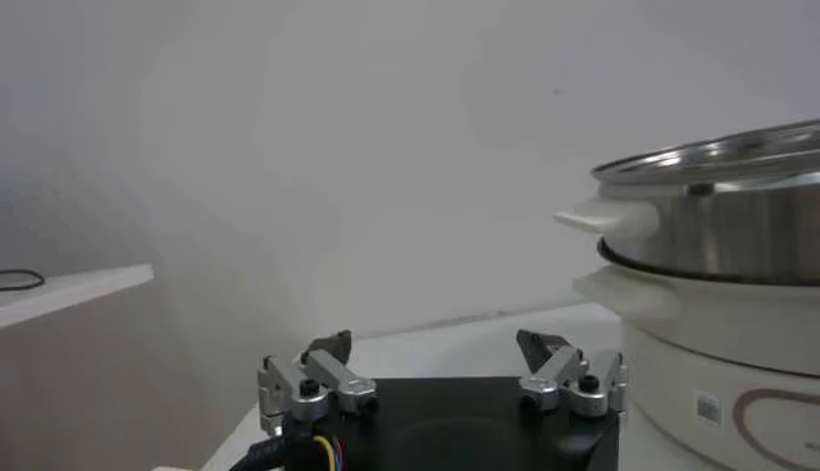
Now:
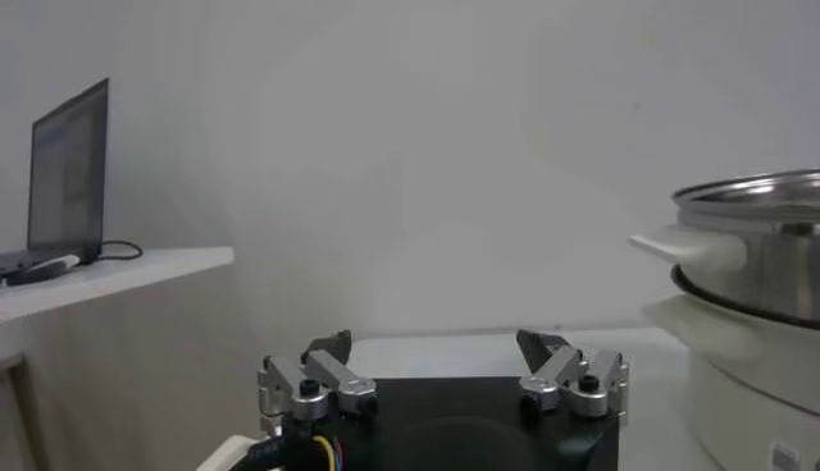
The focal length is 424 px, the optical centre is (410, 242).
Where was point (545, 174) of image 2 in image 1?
[475, 164]
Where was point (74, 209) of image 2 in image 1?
out of view
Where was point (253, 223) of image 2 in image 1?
[177, 238]
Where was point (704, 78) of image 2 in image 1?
[612, 63]
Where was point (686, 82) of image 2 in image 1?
[597, 67]
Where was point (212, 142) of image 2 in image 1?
[123, 154]
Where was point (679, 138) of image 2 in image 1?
[596, 121]
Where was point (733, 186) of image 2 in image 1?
[645, 160]
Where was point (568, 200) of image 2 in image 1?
[499, 187]
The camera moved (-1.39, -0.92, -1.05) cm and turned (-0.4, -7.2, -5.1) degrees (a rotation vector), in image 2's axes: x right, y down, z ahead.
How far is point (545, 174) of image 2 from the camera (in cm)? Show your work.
In image 1: (475, 164)
Lens distortion: small
Without the rotation = (475, 164) rotated by (0.4, 7.2, 5.1) degrees = (538, 167)
Disparity in x = 538 - 545 = -7 px, too small to triangulate
Depth ≈ 65.0 cm
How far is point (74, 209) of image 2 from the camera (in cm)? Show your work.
In image 1: out of view, so can't triangulate
Depth ≈ 67.2 cm
